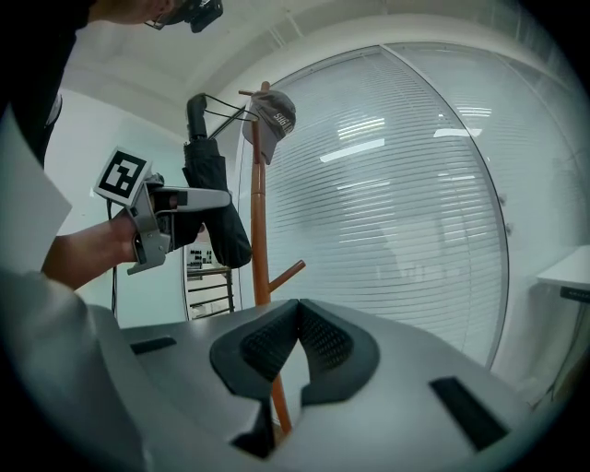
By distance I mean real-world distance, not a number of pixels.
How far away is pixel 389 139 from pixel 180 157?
173.2 centimetres

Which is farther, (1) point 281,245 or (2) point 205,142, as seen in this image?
(1) point 281,245

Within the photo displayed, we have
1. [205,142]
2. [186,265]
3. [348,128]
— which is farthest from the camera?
[186,265]

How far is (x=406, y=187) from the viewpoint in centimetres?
34.2

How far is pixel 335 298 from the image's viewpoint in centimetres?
41.2

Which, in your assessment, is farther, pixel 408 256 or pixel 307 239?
pixel 307 239

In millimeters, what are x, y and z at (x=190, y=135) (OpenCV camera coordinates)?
(-185, -168, 174)

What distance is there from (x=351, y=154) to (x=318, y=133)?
0.202 metres

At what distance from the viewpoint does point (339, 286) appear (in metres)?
0.411

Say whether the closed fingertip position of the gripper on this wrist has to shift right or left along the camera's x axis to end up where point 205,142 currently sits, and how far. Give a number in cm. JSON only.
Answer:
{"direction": "left", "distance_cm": 14.5}

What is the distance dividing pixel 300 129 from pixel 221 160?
21.62 inches

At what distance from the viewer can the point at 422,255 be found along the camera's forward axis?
30.2cm

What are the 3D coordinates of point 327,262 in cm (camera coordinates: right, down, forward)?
(9.8, 9.8, 44.2)

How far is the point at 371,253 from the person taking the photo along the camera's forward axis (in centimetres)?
37.8

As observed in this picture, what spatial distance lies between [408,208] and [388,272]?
0.630 ft

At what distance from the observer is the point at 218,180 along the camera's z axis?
0.632ft

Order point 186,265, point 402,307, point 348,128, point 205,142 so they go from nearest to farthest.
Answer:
point 205,142, point 402,307, point 348,128, point 186,265

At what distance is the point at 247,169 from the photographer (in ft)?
2.335

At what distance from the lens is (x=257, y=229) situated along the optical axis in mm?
264

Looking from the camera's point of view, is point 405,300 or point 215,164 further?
point 405,300

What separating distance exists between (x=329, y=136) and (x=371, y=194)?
1.008 feet

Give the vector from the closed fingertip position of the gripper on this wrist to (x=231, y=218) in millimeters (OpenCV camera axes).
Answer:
(-95, -75, 97)

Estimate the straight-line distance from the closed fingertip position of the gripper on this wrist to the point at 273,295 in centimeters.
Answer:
47.2

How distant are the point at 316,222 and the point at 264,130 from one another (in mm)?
323

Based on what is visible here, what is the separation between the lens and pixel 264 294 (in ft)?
0.754

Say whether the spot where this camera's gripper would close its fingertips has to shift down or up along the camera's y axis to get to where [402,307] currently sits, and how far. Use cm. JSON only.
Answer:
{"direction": "down", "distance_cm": 16.0}

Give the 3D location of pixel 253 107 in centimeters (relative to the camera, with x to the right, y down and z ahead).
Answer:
(-11.3, -31.5, 27.1)
